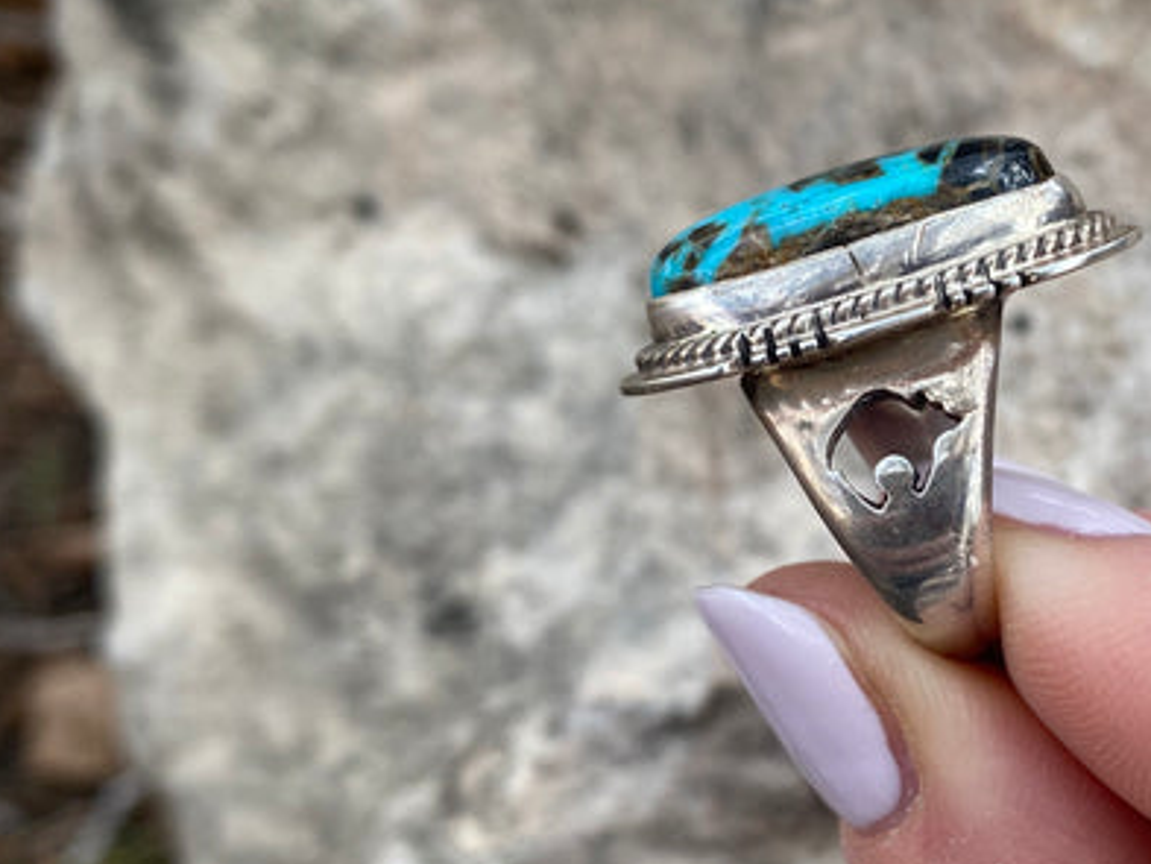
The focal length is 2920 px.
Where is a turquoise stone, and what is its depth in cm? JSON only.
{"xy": [844, 206], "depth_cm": 15.2}
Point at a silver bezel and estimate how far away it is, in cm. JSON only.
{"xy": [874, 288], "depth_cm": 14.8}
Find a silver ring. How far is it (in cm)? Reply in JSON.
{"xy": [880, 349], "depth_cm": 15.3}
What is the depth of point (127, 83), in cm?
22.4
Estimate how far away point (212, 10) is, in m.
0.22
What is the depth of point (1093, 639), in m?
0.15
